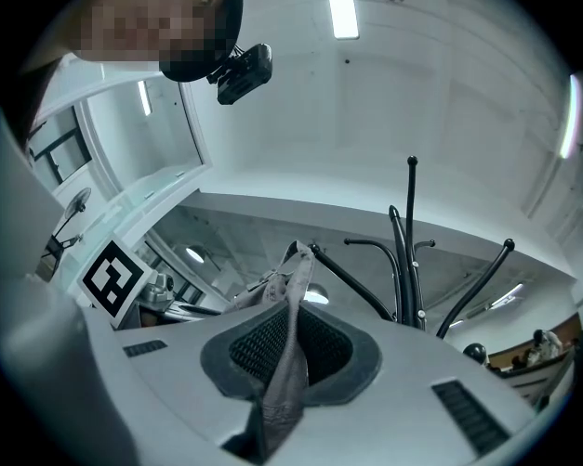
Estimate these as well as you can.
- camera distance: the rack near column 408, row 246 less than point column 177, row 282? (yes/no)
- Yes
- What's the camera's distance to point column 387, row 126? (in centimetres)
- Around 127 cm.
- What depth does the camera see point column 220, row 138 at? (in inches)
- Approximately 50 in.
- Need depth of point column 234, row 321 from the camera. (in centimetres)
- The depth is 7 cm.
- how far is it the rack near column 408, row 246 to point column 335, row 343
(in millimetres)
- They're about 269 mm apart.
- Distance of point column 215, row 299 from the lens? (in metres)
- Looks like 5.39 m.
